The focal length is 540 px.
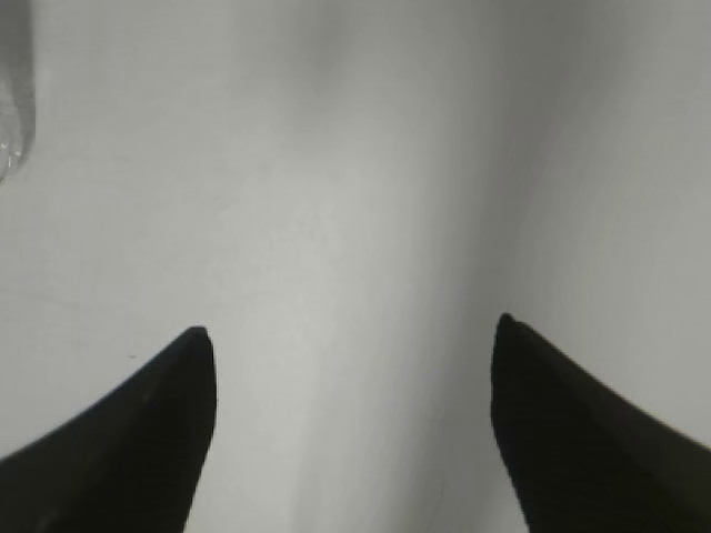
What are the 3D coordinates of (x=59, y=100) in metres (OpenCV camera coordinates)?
(-0.126, -0.062, 0.233)

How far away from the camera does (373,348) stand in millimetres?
273

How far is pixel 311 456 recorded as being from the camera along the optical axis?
0.966 feet

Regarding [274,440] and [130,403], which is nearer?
[130,403]

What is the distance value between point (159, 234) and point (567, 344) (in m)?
0.20

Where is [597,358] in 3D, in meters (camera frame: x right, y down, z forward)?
(0.120, 0.056, 0.276)

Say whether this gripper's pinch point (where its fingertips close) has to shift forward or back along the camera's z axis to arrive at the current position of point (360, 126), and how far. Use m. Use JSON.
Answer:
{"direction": "forward", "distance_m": 0.116}

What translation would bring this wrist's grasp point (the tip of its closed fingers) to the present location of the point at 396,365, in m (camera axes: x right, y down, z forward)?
(0.020, 0.035, 0.155)

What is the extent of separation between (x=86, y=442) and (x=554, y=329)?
237 millimetres

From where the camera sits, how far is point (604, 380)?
0.919 feet

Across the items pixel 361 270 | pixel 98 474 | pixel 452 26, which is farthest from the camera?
pixel 361 270

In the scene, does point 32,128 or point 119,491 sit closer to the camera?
point 119,491

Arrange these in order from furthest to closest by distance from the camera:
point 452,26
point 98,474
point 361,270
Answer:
1. point 361,270
2. point 452,26
3. point 98,474

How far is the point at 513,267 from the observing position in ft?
0.85

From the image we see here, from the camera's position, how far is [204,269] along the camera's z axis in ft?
0.85

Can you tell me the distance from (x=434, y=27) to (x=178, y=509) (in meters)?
0.20

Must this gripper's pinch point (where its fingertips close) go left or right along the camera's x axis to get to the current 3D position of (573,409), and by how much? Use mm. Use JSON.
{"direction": "right", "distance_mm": 34}

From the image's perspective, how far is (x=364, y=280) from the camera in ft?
0.86

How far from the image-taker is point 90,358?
273mm

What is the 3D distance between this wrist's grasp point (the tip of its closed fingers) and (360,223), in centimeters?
13.6

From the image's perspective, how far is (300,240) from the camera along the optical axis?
0.25 metres

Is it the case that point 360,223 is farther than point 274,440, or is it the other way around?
point 274,440

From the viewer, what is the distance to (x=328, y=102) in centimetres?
23.4

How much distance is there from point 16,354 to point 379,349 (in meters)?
0.18

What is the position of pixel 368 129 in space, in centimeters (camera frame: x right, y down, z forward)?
(0.4, -5.1, 23.8)

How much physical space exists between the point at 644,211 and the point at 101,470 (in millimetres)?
248

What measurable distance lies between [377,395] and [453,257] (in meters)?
0.08
